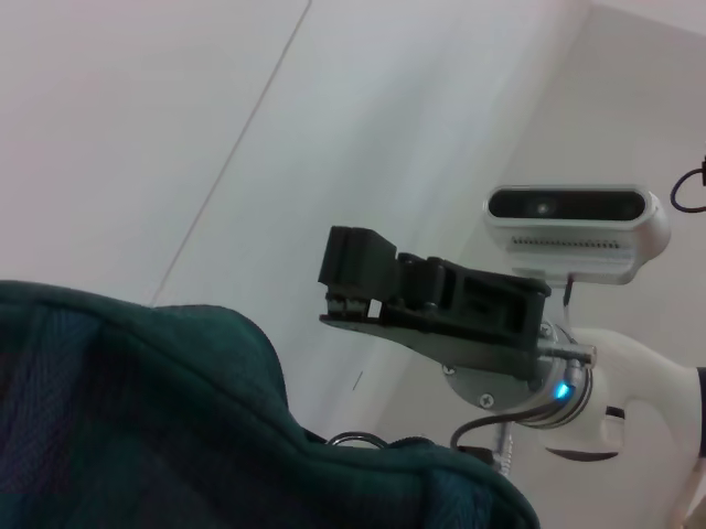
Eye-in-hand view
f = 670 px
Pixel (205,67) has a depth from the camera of 50.2 cm.
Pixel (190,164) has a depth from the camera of 53.4 cm.
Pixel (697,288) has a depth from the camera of 135.4 cm.
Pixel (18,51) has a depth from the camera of 37.3 cm.
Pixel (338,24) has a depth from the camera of 62.9 cm.
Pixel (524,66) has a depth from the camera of 118.9 cm.
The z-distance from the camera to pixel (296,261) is 76.2 cm.
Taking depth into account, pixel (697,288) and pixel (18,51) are 132.9 cm apart.
